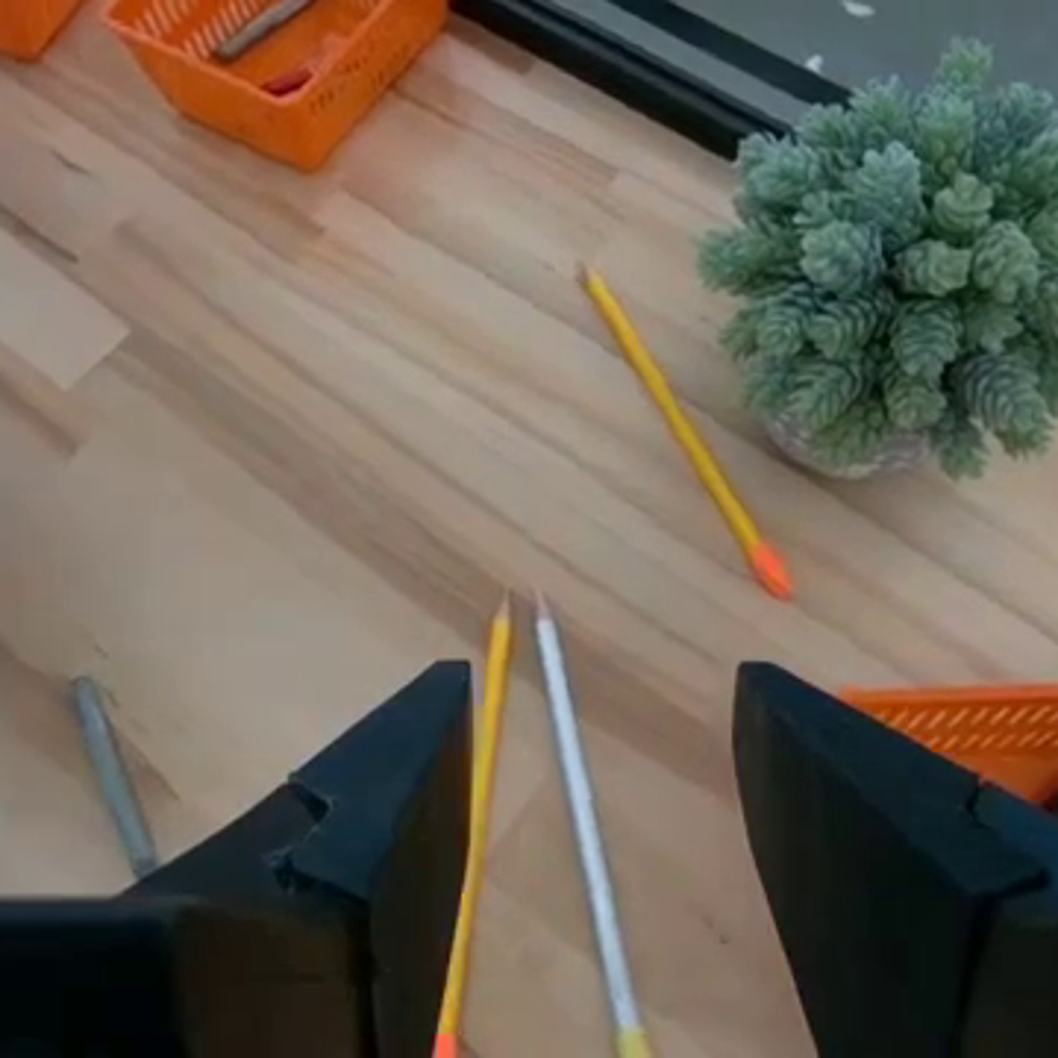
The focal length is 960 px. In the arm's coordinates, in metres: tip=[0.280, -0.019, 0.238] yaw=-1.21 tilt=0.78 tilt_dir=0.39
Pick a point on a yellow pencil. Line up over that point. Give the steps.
Yellow pencil: pixel (771, 568)
Where the gripper would land: (576, 876)
Offset right in the image ≈ 0.081 m
Offset up in the image ≈ 0.117 m
Image right, in the arm's axes = (cos(yaw), sin(yaw)) = (cos(-1.21), sin(-1.21)) = (0.353, -0.936)
Image up, in the arm's axes = (-sin(yaw), cos(yaw)) = (0.936, 0.353)
Move = offset right × image right + offset up × image up = 0.081 × (0.353, -0.936) + 0.117 × (0.936, 0.353) = (0.138, -0.035) m
New position = tip + move = (0.280, -0.019) + (0.138, -0.035) = (0.418, -0.054) m
Length of the move = √(0.138² + (-0.035)²) = 0.142 m
Lined up before the move (within 0.02 m)? 0.142 ≥ 0.02, so no
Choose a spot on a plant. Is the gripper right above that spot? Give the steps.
Plant: pixel (921, 274)
Where the gripper would land: (576, 876)
Offset right in the image ≈ 0.109 m
Offset up in the image ≈ 0.166 m
Image right, in the arm's axes = (cos(yaw), sin(yaw)) = (cos(-1.21), sin(-1.21)) = (0.353, -0.936)
Image up, in the arm's axes = (-sin(yaw), cos(yaw)) = (0.936, 0.353)
Move = offset right × image right + offset up × image up = 0.109 × (0.353, -0.936) + 0.166 × (0.936, 0.353) = (0.194, -0.043) m
New position = tip + move = (0.280, -0.019) + (0.194, -0.043) = (0.474, -0.062) m
Length of the move = √(0.194² + (-0.043)²) = 0.199 m
Lined up (within 0.02 m)? 0.199 ≥ 0.02, so no
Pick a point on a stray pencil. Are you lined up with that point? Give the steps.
Stray pencil: pixel (580, 812)
Where the gripper would land: (576, 876)
Offset right in the image ≈ 0.003 m
Offset up in the image ≈ 0.021 m
Image right, in the arm's axes = (cos(yaw), sin(yaw)) = (cos(-1.21), sin(-1.21)) = (0.353, -0.936)
Image up, in the arm's axes = (-sin(yaw), cos(yaw)) = (0.936, 0.353)
Move = offset right × image right + offset up × image up = 0.003 × (0.353, -0.936) + 0.021 × (0.936, 0.353) = (0.021, 0.005) m
New position = tip + move = (0.280, -0.019) + (0.021, 0.005) = (0.301, -0.014) m
Length of the move = √(0.021² + 0.005²) = 0.022 m
Lined up (within 0.02 m)? 0.022 ≥ 0.02, so no
